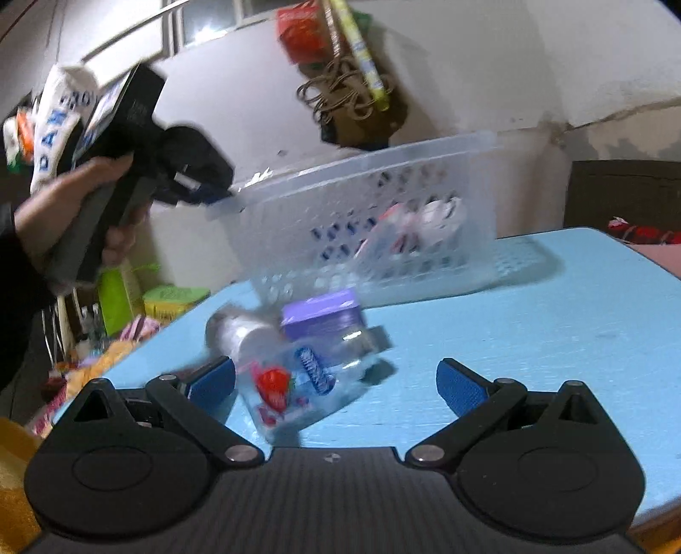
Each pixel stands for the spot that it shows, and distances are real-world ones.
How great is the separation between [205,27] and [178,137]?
54.15 inches

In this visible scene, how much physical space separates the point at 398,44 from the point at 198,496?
131.8 centimetres

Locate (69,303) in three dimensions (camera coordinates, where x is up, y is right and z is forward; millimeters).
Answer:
(-91, -1393, 1223)

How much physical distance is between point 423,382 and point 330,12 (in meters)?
1.072

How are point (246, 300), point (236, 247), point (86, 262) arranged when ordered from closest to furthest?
point (86, 262) → point (236, 247) → point (246, 300)

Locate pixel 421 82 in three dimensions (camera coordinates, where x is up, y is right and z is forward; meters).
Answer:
(0.751, 0.312, 0.973)

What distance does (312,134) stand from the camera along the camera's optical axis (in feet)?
3.448

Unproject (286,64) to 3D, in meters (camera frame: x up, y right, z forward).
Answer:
(0.830, -0.190, 0.974)

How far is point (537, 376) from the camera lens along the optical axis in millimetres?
139

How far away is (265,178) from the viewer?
1103 millimetres

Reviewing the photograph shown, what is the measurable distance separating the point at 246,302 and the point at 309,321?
0.236 meters

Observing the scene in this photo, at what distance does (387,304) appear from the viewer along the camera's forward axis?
0.279 m

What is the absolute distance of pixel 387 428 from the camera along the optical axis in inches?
5.57

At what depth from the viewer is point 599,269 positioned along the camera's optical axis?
0.221m

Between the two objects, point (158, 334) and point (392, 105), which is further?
point (392, 105)

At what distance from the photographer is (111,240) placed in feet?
0.605

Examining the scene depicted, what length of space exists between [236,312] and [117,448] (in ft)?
0.615

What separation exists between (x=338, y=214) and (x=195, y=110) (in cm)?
115.4

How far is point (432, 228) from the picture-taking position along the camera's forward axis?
24.1 cm

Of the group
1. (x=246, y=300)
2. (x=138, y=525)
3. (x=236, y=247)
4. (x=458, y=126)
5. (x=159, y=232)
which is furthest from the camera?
(x=159, y=232)

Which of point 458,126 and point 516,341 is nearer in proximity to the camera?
point 516,341

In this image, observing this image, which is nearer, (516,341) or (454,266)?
(516,341)

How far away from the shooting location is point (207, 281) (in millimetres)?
1218
